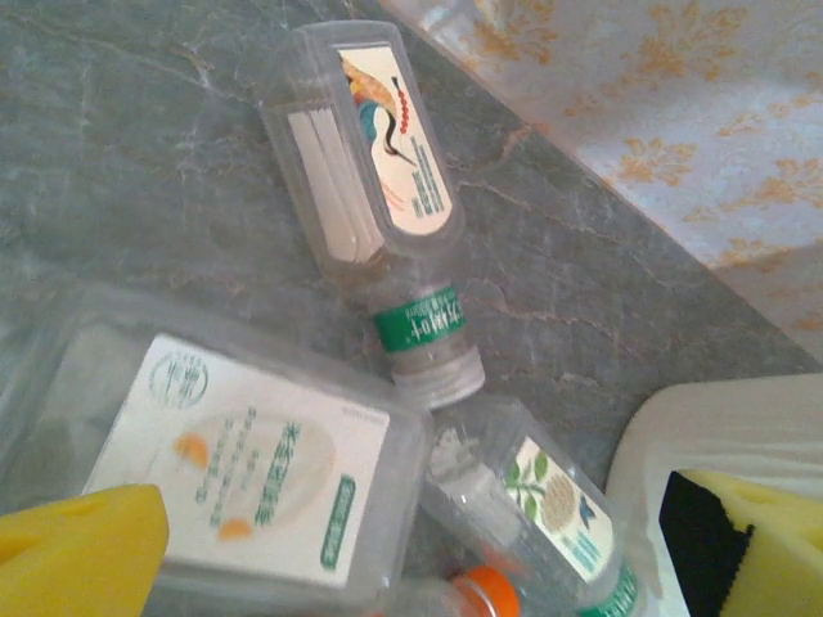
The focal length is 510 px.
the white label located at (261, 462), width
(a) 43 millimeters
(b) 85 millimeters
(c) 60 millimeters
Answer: c
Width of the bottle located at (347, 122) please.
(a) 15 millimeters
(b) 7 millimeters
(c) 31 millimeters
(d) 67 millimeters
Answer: d
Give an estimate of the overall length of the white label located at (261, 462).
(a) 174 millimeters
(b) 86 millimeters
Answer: b
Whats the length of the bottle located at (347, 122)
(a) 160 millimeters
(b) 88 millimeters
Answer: a
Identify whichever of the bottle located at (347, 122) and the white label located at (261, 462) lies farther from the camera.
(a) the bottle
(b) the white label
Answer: a
